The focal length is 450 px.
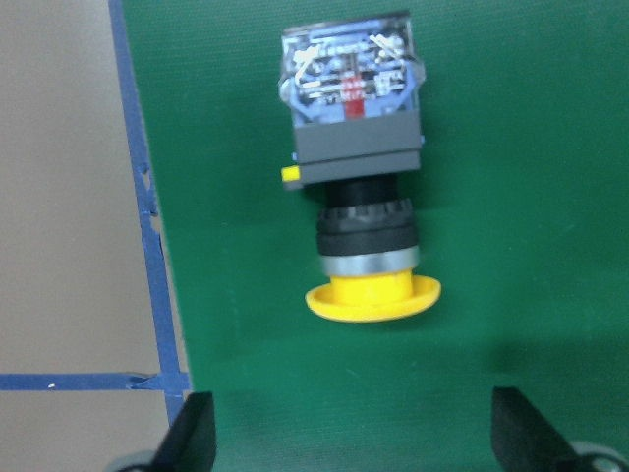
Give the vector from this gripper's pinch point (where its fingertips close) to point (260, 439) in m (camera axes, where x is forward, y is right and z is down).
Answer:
(0.002, -0.032, 0.013)

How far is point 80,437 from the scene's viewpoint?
25.0cm

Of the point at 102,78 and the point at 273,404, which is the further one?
the point at 102,78

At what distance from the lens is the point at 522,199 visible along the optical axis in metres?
0.14

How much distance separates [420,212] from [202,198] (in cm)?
7.1

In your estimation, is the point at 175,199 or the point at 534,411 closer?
the point at 534,411

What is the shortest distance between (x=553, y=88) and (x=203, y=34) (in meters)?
0.11

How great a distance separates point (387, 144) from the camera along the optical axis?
127mm

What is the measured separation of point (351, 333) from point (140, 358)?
139 millimetres

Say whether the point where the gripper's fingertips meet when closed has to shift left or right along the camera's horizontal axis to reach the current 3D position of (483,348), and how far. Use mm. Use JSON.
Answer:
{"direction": "right", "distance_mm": 43}

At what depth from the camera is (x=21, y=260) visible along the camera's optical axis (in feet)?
0.77

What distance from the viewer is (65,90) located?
0.22 meters

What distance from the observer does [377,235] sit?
0.408 ft

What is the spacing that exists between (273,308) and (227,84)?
0.07 metres

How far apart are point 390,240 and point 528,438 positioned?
64 millimetres

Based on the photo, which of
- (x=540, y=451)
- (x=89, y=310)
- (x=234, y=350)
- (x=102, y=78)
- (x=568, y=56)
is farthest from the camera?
(x=89, y=310)

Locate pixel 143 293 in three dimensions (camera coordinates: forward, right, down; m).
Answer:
(0.231, -0.090, 0.031)

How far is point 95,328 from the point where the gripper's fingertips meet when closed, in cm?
15.1

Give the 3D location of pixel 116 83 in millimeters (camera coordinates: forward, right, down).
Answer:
(213, -96, -71)

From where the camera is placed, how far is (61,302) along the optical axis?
9.32 inches

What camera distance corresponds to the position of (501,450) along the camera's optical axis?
140 mm

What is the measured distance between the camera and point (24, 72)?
217 millimetres

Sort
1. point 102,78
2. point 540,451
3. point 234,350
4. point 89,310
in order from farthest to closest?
point 89,310, point 102,78, point 234,350, point 540,451

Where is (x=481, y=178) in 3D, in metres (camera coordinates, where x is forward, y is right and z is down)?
(0.141, 0.050, -0.017)

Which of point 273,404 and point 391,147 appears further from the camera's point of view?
point 273,404

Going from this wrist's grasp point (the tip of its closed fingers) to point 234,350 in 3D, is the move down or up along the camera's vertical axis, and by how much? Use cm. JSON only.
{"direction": "up", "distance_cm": 1.9}

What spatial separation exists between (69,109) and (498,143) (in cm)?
19.5
